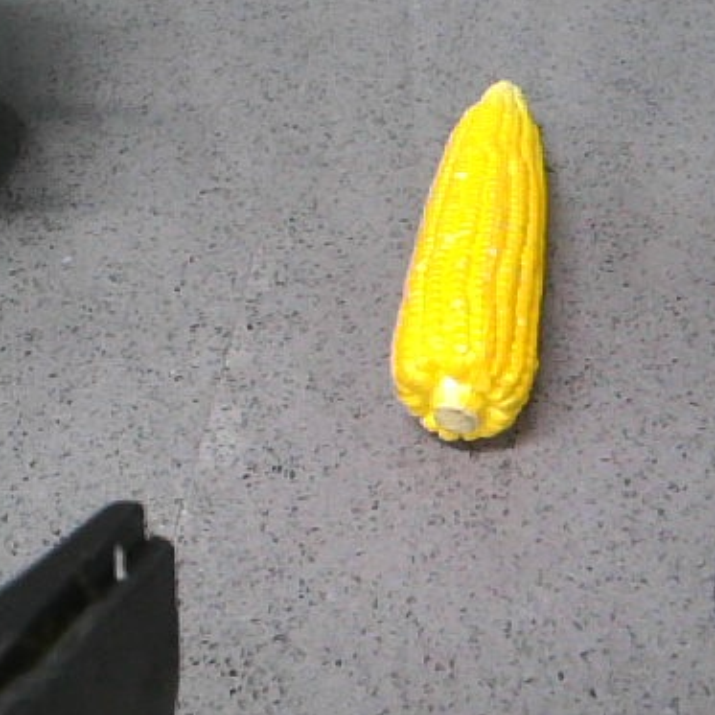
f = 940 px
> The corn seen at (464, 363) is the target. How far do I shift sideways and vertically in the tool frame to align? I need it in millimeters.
9 mm right, 54 mm down.
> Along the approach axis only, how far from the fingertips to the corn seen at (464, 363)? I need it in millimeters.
181 mm.
